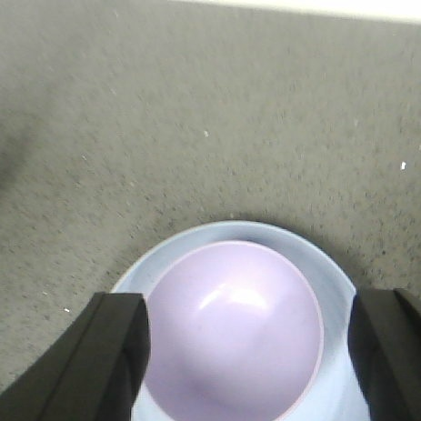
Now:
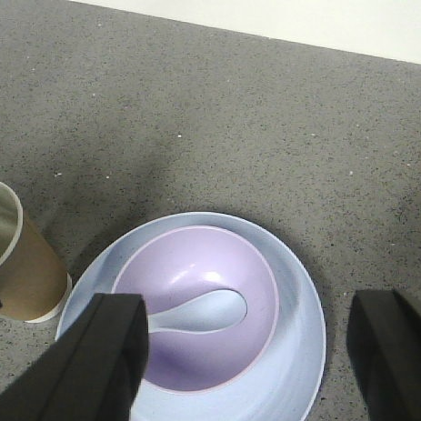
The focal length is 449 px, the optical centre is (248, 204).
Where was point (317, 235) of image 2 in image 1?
[366, 242]
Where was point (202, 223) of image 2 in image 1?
[233, 235]
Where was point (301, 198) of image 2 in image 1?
[345, 199]
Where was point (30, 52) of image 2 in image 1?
[46, 50]
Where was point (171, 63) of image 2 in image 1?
[194, 50]
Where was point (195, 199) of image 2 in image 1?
[226, 205]
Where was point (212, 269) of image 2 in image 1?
[247, 288]
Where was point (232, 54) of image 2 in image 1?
[260, 34]
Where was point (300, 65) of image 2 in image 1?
[338, 40]
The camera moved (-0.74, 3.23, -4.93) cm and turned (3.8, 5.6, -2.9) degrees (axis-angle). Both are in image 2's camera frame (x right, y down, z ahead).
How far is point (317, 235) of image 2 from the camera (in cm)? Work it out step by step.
In image 1: (366, 242)
Lens distortion: small
Corrected for the turn = (366, 242) rotated by (-3.8, -5.6, 2.9) degrees = (318, 276)
Parallax in y = 276 - 235 = 41 px
Pixels from centre = 276 - 204 = 72 px
Depth = (focal length * move down - pixels from centre * move ahead) / parallax = (449 * 3.23 - 72 * (-4.93)) / 41 = (1450.27 - (-354.96)) / 41 = 1805.23 / 41 = 44.0 cm
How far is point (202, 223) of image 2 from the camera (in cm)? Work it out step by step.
In image 1: (233, 235)
Lens distortion: small
Corrected for the turn = (233, 235) rotated by (-3.8, -5.6, 2.9) degrees = (186, 264)
Parallax in y = 264 - 223 = 41 px
Pixels from centre = 264 - 204 = 60 px
Depth = (focal length * move down - pixels from centre * move ahead) / parallax = (449 * 3.23 - 60 * (-4.93)) / 41 = (1450.27 - (-295.8)) / 41 = 1746.07 / 41 = 42.6 cm
